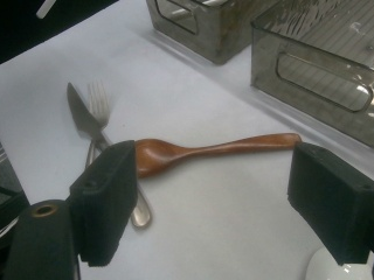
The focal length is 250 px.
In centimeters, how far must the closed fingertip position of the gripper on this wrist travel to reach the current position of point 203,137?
15.3

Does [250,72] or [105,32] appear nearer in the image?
[250,72]

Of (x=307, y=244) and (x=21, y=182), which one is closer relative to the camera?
(x=307, y=244)

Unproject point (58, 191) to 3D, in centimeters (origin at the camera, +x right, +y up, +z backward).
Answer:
(-12.9, -5.2, -25.7)

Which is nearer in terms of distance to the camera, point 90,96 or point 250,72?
point 250,72

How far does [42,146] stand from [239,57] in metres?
0.261

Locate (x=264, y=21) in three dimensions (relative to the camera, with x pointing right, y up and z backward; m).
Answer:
(0.075, 0.115, -0.244)

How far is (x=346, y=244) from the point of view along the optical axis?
0.070 m

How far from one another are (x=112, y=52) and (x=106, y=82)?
0.063m

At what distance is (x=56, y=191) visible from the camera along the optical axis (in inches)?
10.14

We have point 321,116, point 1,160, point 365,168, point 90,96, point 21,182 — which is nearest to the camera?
point 365,168

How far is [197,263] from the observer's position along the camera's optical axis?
19.7 cm

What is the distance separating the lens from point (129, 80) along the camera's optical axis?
336 millimetres

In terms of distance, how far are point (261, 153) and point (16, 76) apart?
0.374m

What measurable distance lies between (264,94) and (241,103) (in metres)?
0.029

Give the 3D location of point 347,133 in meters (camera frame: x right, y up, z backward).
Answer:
(0.149, 0.006, -0.232)

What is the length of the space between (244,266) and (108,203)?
15.8 cm

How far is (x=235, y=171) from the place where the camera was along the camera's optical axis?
0.773ft

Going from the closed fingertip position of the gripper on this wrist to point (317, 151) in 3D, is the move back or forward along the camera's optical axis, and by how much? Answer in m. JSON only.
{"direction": "back", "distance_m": 0.025}

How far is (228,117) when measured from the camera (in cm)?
27.3

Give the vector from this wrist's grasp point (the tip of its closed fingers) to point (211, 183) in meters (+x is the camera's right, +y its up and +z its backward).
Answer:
(0.013, -0.033, -0.121)

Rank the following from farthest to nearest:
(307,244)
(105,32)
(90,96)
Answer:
(105,32) → (90,96) → (307,244)

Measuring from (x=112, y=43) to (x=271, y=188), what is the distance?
1.043ft

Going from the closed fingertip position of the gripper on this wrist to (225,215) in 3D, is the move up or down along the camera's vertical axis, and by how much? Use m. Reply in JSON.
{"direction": "down", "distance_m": 0.057}

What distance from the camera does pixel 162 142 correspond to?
0.811 ft

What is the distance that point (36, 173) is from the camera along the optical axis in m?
0.275

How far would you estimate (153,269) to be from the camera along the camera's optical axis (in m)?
0.201
